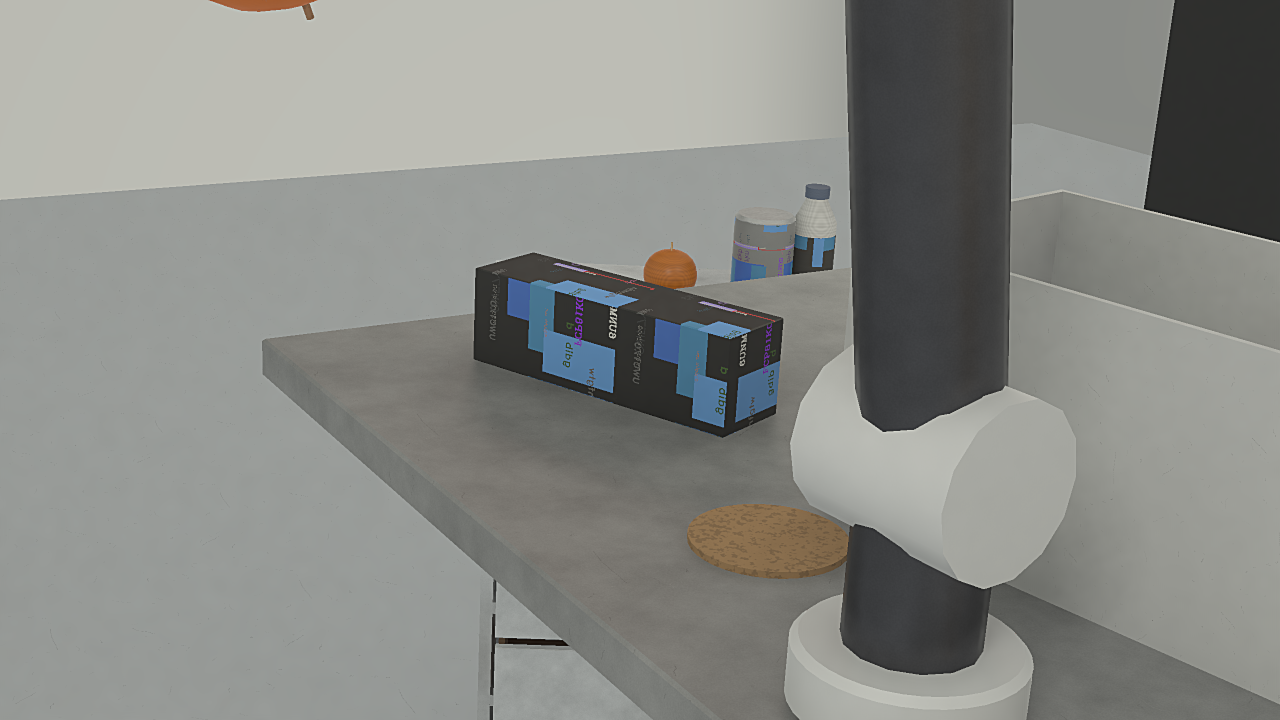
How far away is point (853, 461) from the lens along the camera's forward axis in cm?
76.4

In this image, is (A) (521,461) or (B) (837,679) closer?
(B) (837,679)

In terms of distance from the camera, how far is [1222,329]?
3.451 ft

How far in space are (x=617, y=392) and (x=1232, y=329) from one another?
1.306ft

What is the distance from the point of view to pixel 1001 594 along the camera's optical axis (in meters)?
0.95

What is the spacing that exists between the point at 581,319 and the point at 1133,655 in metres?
0.46

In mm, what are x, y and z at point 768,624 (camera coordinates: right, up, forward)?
(66, -135, 898)

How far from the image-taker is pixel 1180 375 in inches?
33.66

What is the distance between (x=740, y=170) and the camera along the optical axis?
19.764ft

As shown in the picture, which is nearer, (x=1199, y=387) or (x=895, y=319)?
(x=895, y=319)

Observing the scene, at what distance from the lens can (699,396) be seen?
1.15m

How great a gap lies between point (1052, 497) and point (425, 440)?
46.8cm

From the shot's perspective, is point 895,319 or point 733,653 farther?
point 733,653

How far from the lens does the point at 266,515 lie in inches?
122.60

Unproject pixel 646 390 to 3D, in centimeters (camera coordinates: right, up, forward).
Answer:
(0.4, -2.0, 117.5)

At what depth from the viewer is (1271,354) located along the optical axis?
817 mm

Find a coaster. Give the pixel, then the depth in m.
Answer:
(768,541), 0.985 m

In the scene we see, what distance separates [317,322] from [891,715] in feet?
11.59
